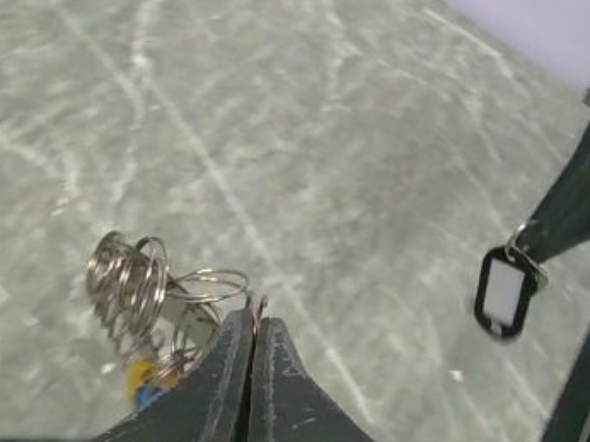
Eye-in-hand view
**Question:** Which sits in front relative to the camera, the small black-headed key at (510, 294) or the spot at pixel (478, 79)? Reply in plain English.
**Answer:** Out of the small black-headed key at (510, 294) and the spot at pixel (478, 79), closest to the camera is the small black-headed key at (510, 294).

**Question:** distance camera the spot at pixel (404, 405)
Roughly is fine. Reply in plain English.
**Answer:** The range from the camera to the spot at pixel (404, 405) is 452 mm.

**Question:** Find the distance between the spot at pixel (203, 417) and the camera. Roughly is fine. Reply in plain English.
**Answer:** The distance between the lens and the spot at pixel (203, 417) is 87 mm.

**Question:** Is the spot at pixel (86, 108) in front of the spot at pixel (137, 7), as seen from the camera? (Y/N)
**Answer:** Y.

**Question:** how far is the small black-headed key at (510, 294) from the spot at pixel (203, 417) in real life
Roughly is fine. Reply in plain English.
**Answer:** The actual distance between the spot at pixel (203, 417) and the small black-headed key at (510, 294) is close to 202 mm.

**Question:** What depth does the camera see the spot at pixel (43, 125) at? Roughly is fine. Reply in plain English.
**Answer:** The depth of the spot at pixel (43, 125) is 500 mm.

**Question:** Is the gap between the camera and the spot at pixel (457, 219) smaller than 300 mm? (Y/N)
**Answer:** N.

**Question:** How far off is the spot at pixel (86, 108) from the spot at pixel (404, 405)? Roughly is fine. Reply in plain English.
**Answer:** The spot at pixel (404, 405) and the spot at pixel (86, 108) are 328 mm apart.

